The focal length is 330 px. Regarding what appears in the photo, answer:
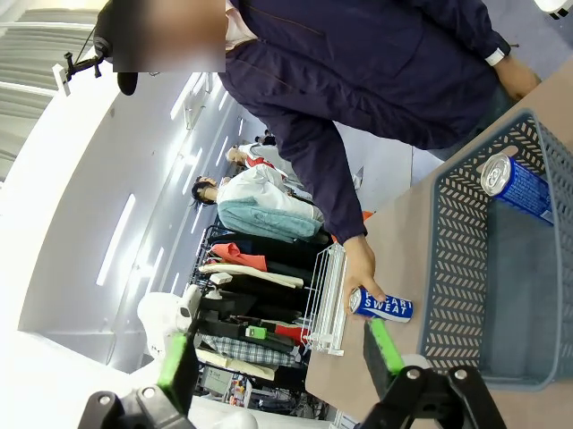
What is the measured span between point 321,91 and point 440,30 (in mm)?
266

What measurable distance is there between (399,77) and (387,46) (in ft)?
0.216

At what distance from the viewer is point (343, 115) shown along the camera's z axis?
0.644 metres

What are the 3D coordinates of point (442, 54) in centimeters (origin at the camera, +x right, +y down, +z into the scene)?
(30.0, -31.8, 49.9)

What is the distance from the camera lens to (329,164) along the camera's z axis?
70.4 centimetres

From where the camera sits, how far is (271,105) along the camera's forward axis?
68.6cm

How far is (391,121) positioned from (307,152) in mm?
199

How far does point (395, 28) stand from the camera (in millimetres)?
479

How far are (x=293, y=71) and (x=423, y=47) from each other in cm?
25.5

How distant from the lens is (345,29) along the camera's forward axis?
0.496 m

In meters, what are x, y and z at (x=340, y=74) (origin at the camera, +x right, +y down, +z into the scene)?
(0.112, -0.286, 0.571)

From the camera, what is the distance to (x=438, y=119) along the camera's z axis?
24.24 inches

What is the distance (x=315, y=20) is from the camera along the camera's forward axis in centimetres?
49.5

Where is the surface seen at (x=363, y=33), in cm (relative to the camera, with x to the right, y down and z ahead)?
(14.5, -33.7, 49.6)

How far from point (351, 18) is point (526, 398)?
2.190 feet

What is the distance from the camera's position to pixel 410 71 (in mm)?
531

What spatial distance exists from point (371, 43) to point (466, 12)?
19.7 centimetres

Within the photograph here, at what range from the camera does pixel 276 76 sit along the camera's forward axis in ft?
1.974
